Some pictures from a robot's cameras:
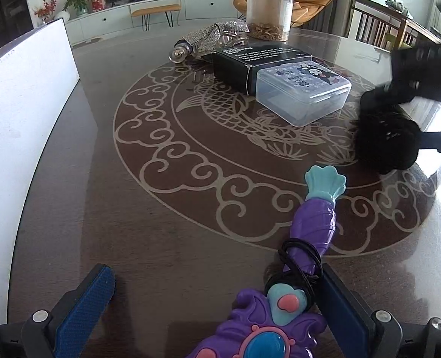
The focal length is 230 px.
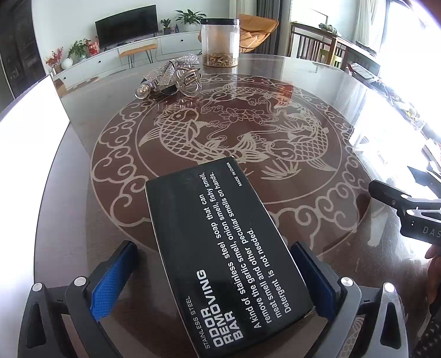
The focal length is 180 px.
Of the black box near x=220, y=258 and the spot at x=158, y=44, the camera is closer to the black box near x=220, y=258.
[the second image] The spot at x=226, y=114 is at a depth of 21.6 cm.
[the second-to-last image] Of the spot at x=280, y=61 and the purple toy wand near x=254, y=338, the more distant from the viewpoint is the spot at x=280, y=61.
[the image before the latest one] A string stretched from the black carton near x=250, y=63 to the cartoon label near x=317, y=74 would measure 6.7 cm.
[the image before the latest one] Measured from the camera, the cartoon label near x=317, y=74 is 20.3 cm away.
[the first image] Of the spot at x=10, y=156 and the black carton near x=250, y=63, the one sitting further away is the black carton near x=250, y=63.
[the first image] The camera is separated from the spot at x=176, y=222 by 13.7 cm.
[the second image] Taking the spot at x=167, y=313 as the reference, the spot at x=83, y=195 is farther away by 5.2 cm.
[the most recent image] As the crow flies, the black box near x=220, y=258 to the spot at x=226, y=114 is 17.8 cm.
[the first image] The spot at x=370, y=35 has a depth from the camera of 166.0 cm.
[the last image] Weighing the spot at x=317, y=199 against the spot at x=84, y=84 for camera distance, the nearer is the spot at x=317, y=199.
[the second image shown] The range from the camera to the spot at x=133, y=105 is 24.2 cm.
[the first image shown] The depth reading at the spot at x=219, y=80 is 25.0 cm.
